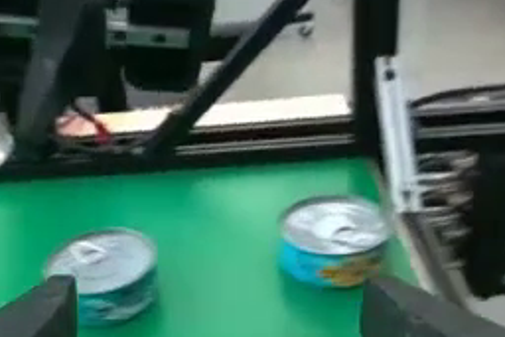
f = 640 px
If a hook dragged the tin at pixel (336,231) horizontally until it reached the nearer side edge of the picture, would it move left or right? right
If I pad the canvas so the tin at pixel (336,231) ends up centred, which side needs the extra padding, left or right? right
